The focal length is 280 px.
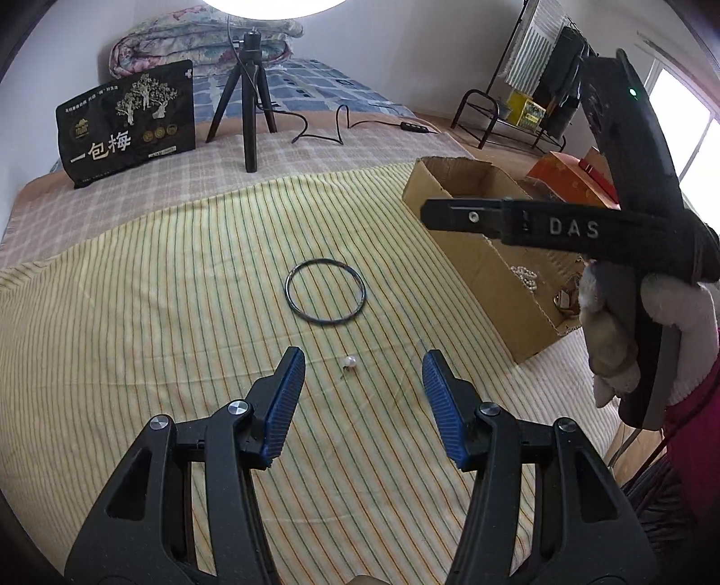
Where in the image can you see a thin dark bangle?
(325, 290)

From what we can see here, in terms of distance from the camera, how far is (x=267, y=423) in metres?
0.071

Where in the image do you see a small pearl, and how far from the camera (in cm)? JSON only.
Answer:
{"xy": [350, 360], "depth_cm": 19.7}

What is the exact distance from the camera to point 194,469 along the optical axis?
126mm

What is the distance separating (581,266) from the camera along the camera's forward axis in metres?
0.283

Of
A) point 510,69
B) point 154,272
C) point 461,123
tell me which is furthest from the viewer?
point 461,123

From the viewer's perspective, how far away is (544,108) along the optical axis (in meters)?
1.633

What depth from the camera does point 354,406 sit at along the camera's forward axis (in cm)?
18.3

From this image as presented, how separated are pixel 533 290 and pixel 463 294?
0.107 meters

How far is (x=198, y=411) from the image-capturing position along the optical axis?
0.150 meters

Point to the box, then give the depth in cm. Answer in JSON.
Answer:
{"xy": [477, 266], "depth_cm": 25.9}

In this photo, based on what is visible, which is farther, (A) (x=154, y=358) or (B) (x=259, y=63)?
(B) (x=259, y=63)

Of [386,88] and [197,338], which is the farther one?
[386,88]

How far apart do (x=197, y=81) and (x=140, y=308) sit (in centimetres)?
92.1

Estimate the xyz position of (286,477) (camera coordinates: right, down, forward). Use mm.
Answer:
(-48, 125, 143)

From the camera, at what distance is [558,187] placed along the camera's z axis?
1.289 metres

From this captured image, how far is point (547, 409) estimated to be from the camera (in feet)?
0.692

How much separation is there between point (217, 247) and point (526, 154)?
2.710m

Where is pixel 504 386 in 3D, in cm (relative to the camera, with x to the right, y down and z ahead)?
(13.2, 9.4, 21.9)

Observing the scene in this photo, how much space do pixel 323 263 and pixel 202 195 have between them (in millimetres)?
173
